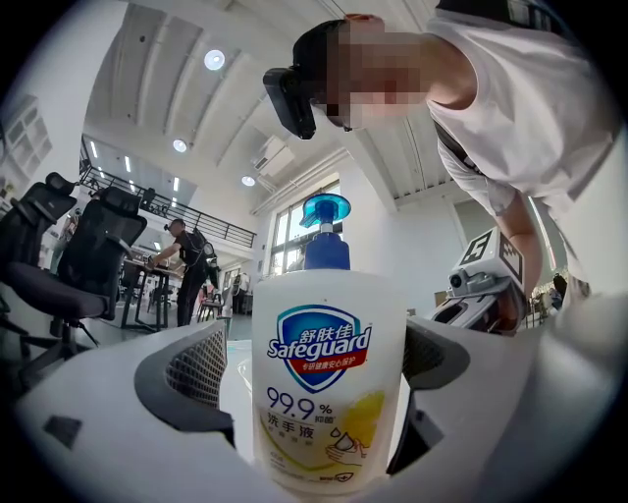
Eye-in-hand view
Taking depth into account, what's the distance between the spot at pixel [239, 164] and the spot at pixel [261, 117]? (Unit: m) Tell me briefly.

Close to 2.44 meters.

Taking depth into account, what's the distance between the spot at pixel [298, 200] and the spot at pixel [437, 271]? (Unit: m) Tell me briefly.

Close to 5.39 meters.

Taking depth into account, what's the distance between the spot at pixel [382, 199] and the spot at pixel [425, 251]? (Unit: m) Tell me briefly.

Close to 1.26 meters.

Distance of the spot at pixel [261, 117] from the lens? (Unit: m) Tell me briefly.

Approximately 3.79 meters.

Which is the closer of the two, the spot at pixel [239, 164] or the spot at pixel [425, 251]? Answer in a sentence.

It looks like the spot at pixel [425, 251] is nearer.

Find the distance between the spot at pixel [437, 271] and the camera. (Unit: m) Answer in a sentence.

It's 2.11 meters away.

